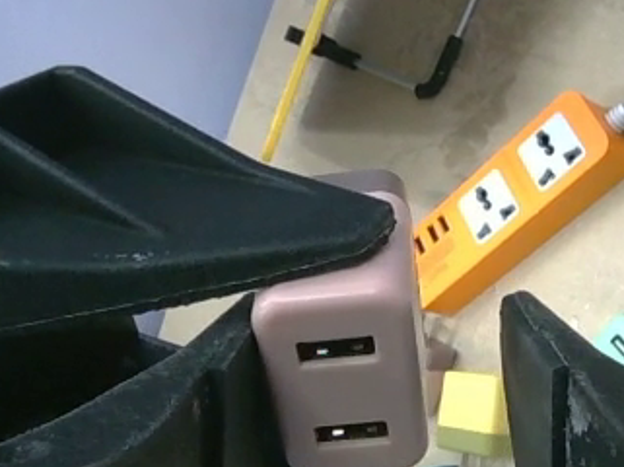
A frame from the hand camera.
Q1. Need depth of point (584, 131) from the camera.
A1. Maybe 39.5cm.

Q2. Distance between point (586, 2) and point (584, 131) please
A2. Approximately 10.0cm.

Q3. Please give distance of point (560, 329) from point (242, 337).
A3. Roughly 4.8cm.

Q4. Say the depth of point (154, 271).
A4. The camera is 11.9cm from point (154, 271).

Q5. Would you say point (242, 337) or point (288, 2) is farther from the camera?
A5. Looks like point (288, 2).

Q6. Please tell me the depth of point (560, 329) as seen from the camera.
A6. Estimated at 11.4cm.

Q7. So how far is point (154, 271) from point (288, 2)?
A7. That's roughly 61.1cm.

